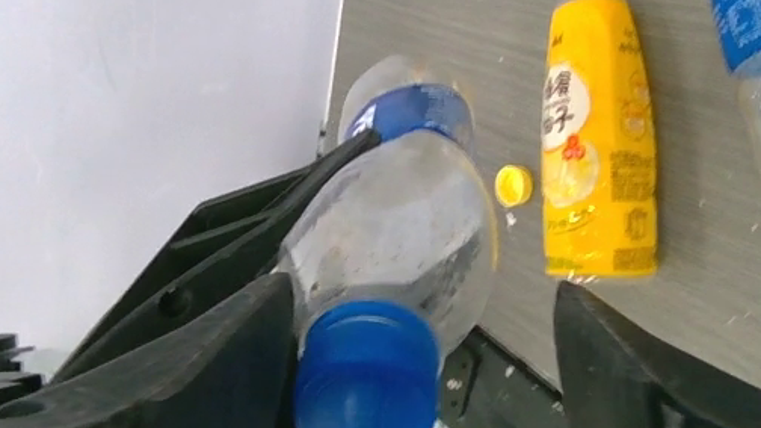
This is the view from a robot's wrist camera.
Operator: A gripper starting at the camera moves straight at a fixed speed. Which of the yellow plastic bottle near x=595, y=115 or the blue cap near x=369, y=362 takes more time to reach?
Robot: The yellow plastic bottle
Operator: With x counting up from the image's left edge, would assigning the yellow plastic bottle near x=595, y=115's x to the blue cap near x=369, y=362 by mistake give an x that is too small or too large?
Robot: Too large
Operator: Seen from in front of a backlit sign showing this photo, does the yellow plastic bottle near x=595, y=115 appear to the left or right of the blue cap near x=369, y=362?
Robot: Right
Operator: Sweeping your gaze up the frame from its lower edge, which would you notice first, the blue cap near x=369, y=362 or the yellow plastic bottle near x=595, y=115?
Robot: The blue cap
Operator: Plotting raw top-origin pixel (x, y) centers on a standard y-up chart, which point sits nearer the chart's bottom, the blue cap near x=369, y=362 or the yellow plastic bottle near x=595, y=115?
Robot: The yellow plastic bottle
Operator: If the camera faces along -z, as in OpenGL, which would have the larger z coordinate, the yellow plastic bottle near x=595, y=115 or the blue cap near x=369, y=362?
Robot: The blue cap
